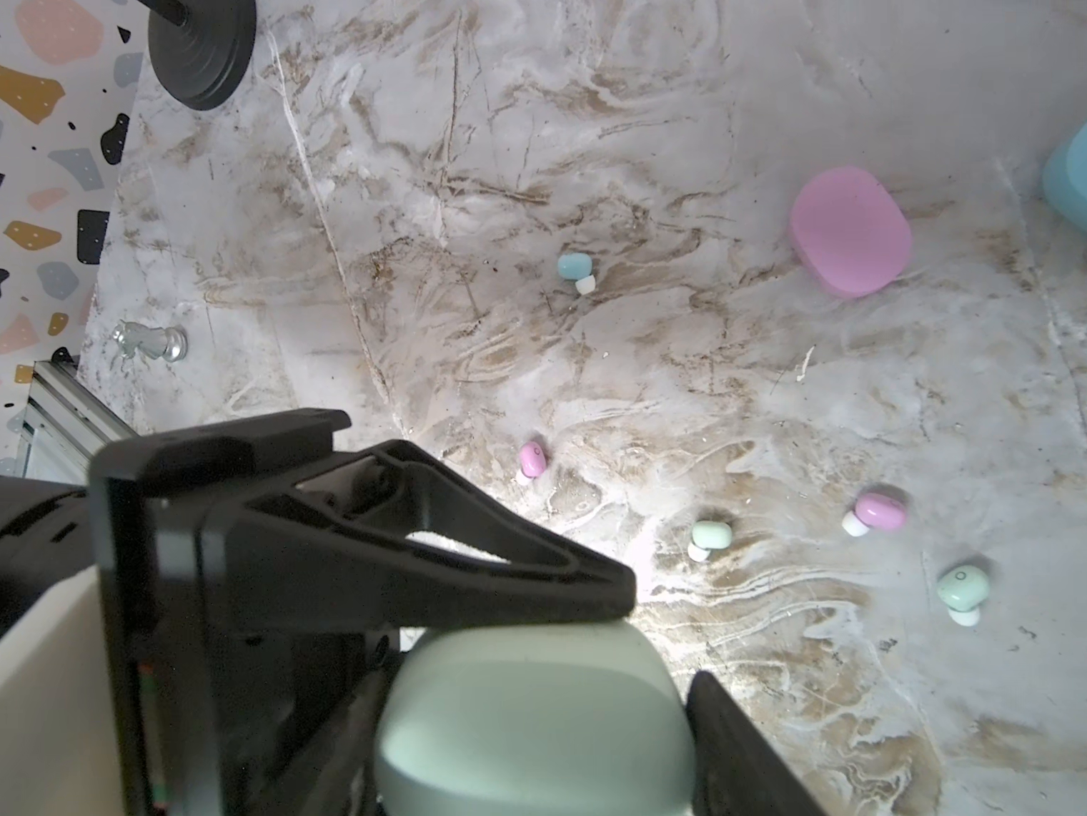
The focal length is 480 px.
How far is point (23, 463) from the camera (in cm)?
55.4
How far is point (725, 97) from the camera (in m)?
0.268
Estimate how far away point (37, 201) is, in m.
0.479
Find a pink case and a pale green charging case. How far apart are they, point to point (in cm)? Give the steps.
Pink case: at (848, 231), depth ~ 23.0 cm
Pale green charging case: at (530, 749), depth ~ 8.3 cm
Difference in the image plane ~ 20.6 cm
Depth difference = 23.0 - 8.3 = 14.7 cm
Distance = sqrt(difference in the image plane**2 + depth difference**2) = sqrt(20.6**2 + 14.7**2) = 25.3 cm
